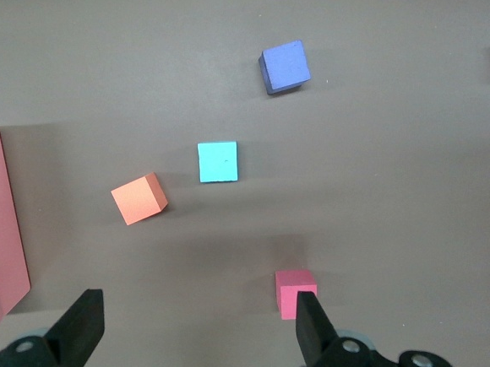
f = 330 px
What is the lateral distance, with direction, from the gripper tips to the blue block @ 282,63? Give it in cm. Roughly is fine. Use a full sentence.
In the left-right direction, the blue block @ 282,63 is displaced from the claw by 10 centimetres to the right.
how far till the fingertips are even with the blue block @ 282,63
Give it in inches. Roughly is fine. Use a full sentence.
The remaining forward travel before the fingers are even with the blue block @ 282,63 is 13 inches.
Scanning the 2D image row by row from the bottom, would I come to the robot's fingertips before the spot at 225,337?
No.
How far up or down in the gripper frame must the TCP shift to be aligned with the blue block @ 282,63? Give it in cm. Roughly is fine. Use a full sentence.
The up/down move of the end effector in its own frame that lines it up with the blue block @ 282,63 is 20 centimetres up.
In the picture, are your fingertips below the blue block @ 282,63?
Yes.
